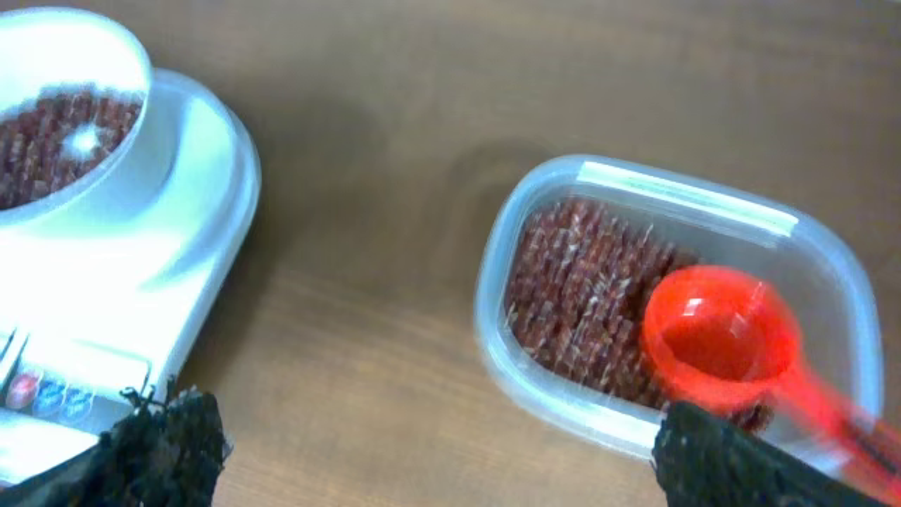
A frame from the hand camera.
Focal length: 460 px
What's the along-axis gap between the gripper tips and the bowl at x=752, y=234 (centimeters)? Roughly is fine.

The bowl at x=752, y=234 is 13 centimeters ahead.

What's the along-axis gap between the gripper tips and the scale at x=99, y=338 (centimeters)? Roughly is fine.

The scale at x=99, y=338 is 11 centimeters ahead.

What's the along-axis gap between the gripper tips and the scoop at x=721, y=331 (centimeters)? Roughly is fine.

The scoop at x=721, y=331 is 11 centimeters ahead.

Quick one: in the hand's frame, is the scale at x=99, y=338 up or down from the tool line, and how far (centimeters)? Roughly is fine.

The up/down offset of the scale at x=99, y=338 from the tool axis, in the gripper frame, is 6 centimeters down.

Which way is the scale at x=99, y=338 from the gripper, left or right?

Left, as far as I can tell.

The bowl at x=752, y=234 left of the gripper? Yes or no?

No.

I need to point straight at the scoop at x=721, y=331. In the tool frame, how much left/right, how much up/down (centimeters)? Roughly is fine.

It's 13 centimeters to the right and 5 centimeters down in the gripper's frame.

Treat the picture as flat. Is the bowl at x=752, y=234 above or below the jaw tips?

The bowl at x=752, y=234 appears above the jaw tips in the picture.

